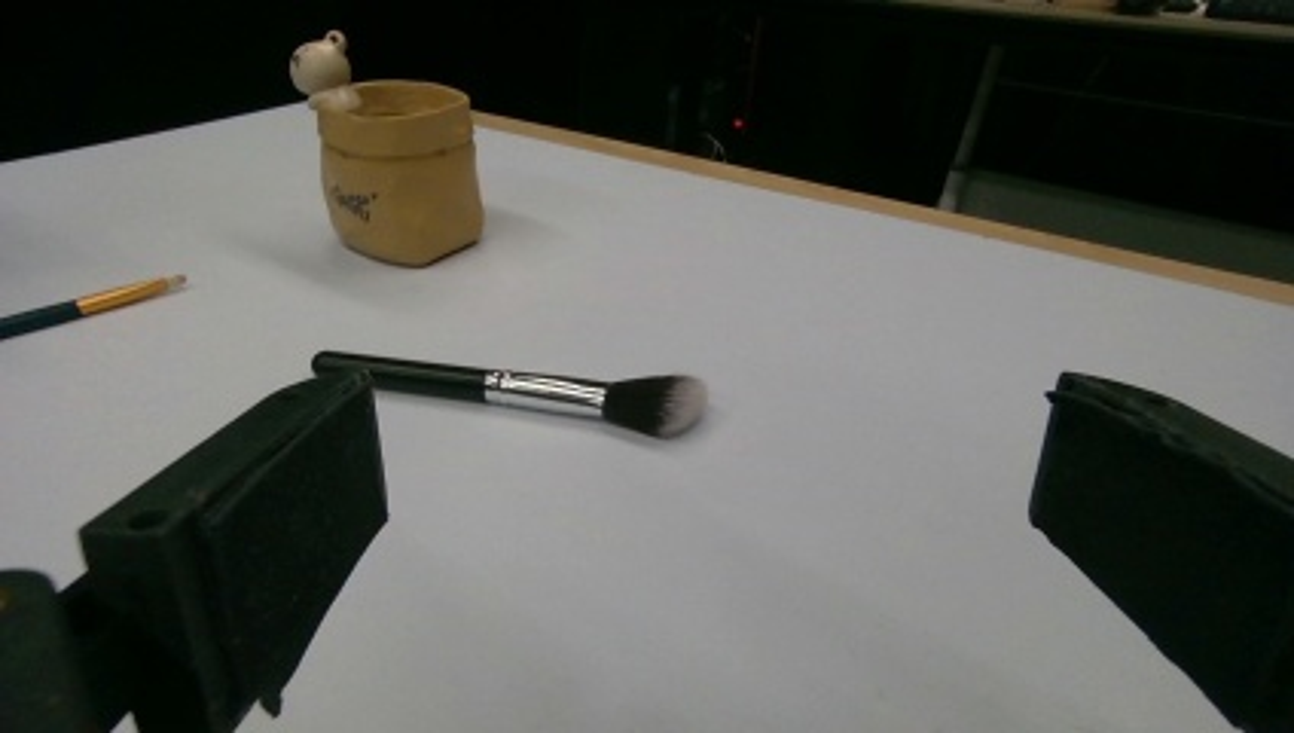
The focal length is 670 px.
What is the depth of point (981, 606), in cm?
18.1
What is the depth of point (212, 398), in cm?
24.9
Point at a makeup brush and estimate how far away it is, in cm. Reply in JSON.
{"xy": [654, 404], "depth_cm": 23.0}
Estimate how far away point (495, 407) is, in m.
0.250
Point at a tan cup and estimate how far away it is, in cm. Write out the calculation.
Location: (401, 190)
Endpoints: (325, 182), (474, 163)
Apparent size = √((474 - 325)² + (182 - 163)²) = 150 px
True size ≈ 7.5 cm
Distance = focal length × true size / apparent size = 670 × 7.5 / 150 = 33.5 cm
